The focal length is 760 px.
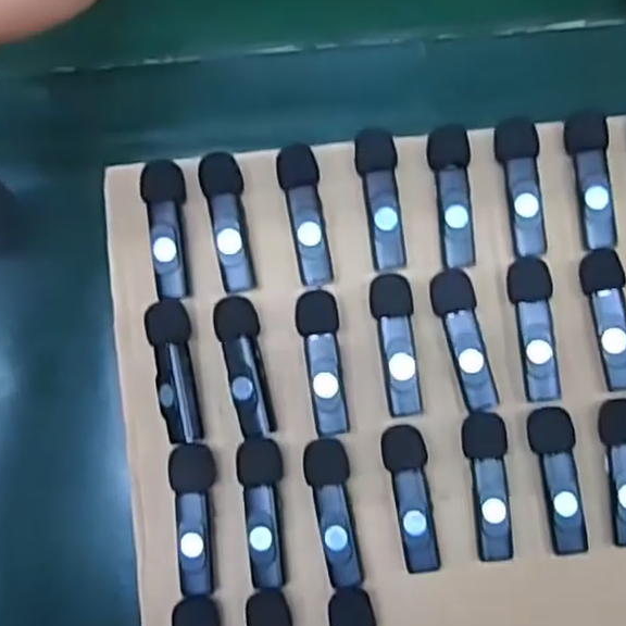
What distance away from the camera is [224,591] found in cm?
33.7

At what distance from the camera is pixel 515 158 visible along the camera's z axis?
0.347m

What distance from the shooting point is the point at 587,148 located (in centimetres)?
34.9

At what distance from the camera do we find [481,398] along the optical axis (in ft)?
1.108

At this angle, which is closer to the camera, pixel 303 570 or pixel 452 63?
pixel 303 570

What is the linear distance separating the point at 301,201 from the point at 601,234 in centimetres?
13.8

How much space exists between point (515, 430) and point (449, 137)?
0.139m

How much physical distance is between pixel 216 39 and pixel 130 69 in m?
0.050

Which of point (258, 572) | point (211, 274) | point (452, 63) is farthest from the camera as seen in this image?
point (452, 63)

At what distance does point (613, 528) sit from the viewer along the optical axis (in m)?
0.324

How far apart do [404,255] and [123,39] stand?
0.203 metres

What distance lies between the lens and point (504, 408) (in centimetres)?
34.4

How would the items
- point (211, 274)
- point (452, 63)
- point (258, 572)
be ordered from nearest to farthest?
point (258, 572), point (211, 274), point (452, 63)

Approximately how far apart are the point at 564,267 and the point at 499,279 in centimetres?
3.1

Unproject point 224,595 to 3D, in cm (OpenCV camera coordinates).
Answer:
(-4.0, 12.8, 33.6)

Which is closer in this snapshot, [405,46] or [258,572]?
[258,572]

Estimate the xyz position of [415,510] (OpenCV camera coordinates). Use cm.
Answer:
(4.5, 8.7, 32.5)

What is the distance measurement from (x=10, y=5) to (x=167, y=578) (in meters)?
0.245

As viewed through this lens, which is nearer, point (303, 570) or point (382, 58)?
point (303, 570)

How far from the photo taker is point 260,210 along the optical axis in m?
0.358

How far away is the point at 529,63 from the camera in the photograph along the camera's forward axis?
401 mm

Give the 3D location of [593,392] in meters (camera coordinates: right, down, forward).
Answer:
(0.128, 0.037, 0.338)

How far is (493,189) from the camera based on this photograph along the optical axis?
0.356 metres
